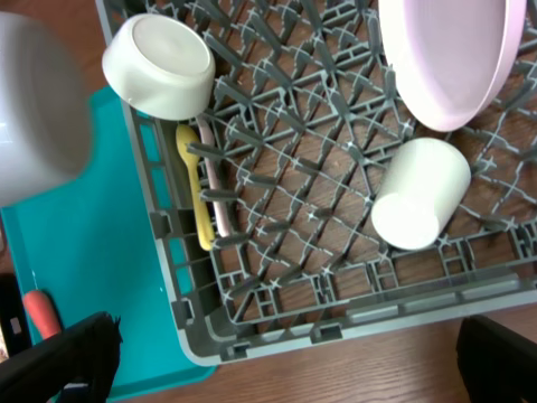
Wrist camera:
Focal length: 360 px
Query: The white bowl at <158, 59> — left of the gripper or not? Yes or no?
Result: yes
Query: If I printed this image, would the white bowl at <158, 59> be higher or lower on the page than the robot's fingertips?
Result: higher
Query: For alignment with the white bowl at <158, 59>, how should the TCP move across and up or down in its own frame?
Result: left 12.9 centimeters, up 4.9 centimeters
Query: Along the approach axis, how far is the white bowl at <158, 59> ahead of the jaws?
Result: 30.7 centimeters
